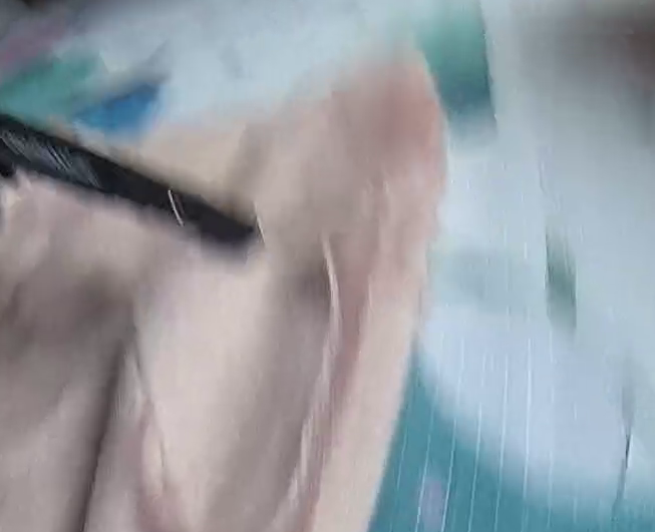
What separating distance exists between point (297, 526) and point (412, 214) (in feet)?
0.523

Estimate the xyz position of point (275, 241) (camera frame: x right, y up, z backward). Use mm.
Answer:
(-22, 10, -322)

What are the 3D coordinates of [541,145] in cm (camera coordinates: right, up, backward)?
(11.3, 6.6, -37.9)

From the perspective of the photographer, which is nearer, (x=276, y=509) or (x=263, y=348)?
(x=276, y=509)

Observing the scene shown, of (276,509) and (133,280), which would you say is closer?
(276,509)

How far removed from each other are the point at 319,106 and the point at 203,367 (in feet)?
0.668

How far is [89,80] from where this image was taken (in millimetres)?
744

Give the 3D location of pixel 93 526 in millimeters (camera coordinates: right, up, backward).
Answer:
(-76, -84, -224)

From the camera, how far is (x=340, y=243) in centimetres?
30.1

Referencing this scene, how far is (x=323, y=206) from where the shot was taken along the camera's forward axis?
1.086ft

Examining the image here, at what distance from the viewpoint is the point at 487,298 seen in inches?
11.89

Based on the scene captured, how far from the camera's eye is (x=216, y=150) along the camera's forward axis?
0.461m

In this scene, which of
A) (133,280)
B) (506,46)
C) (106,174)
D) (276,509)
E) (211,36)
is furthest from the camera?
(211,36)

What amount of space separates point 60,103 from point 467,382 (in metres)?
0.589

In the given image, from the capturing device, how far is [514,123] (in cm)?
40.5

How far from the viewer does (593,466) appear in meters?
0.226

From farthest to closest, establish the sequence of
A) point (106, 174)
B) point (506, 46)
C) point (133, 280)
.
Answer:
1. point (506, 46)
2. point (133, 280)
3. point (106, 174)

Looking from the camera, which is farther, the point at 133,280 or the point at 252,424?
the point at 133,280

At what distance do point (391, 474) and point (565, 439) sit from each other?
0.061 m

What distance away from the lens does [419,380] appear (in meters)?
0.279

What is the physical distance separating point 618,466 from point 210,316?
0.165m

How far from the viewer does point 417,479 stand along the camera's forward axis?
24.3cm

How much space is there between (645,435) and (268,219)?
0.654 feet
